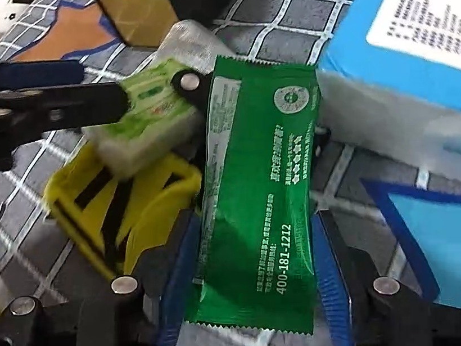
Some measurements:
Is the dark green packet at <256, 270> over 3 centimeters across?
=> Yes.
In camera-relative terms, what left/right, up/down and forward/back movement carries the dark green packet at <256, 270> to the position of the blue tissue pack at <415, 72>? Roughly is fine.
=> Right 6 centimeters / up 7 centimeters / forward 1 centimeter.
